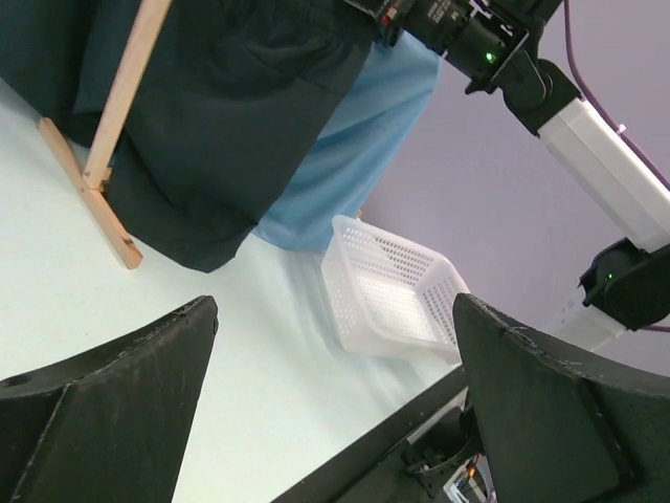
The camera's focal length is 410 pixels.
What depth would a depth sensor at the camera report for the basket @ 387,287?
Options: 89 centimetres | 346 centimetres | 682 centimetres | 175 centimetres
89 centimetres
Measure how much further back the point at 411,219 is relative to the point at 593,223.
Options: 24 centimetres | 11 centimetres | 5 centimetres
24 centimetres
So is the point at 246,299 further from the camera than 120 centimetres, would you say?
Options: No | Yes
No
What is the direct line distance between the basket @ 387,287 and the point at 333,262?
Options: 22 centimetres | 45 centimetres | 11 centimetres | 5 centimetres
22 centimetres
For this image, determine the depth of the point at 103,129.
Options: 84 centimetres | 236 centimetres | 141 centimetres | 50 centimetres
50 centimetres
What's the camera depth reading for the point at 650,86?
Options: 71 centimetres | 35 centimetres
71 centimetres
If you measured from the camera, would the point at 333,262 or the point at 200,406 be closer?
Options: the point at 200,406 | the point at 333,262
the point at 200,406
